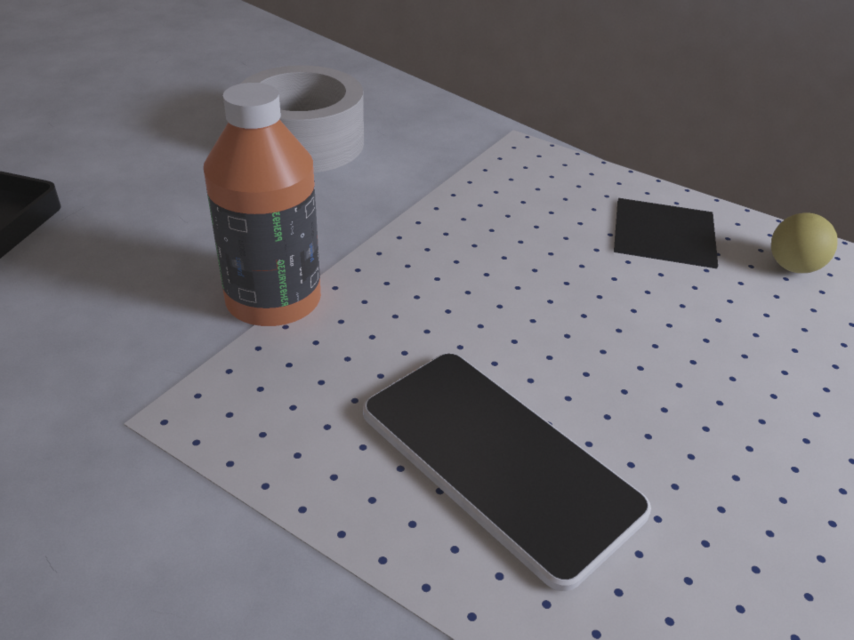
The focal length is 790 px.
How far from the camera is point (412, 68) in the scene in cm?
113.8

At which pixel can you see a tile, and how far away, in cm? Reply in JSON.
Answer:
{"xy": [665, 233], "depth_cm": 59.4}

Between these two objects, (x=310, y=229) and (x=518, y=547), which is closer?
(x=518, y=547)

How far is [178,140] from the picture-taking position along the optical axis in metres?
0.680

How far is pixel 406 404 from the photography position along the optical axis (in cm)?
44.1

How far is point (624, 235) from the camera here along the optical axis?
1.934ft

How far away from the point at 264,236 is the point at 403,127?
0.981 ft

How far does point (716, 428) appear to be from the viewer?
44.8cm

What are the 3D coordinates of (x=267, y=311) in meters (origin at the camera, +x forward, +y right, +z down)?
(0.491, -0.100, -0.005)

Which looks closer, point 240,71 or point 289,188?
point 289,188

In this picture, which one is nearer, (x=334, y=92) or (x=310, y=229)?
(x=310, y=229)

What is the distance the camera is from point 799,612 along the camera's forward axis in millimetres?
363

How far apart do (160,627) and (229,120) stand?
259 mm

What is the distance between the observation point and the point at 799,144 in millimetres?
799

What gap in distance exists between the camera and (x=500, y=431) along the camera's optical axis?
0.429 m

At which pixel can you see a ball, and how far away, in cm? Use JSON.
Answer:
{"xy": [804, 243], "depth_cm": 53.8}

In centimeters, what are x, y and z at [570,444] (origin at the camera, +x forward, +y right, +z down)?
(42.3, 7.7, 6.7)

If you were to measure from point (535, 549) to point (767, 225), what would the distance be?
0.370 metres

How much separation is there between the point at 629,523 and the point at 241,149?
28.3cm
